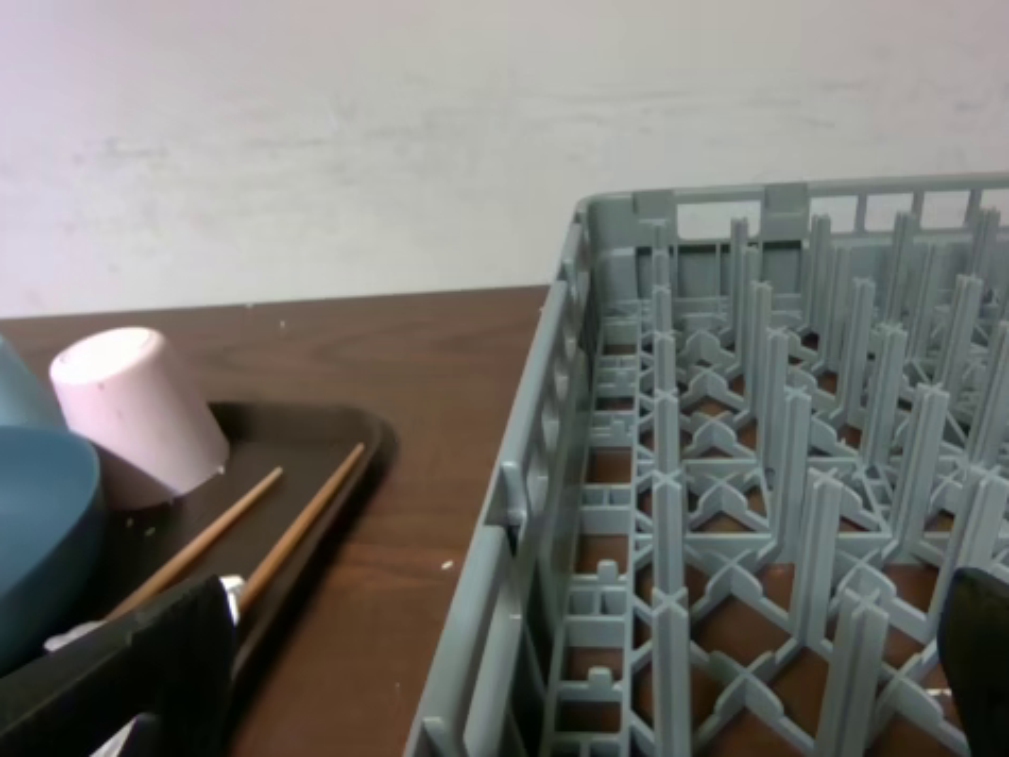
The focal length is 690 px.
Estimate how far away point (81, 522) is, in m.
0.305
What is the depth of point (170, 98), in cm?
54.6
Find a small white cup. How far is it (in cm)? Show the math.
Pixel: (130, 405)
Opposite edges: (95, 334), (182, 496)
Size in pixels = √((182 − 95)² + (496 − 334)²) = 184 px
Actual size ≈ 10.1 cm
Depth = focal length × actual size ÷ size in pixels = 690 × 10.1 ÷ 184 = 37.9 cm
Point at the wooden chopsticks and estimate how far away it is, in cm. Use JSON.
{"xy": [300, 522], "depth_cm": 35.3}
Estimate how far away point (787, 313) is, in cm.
50.1
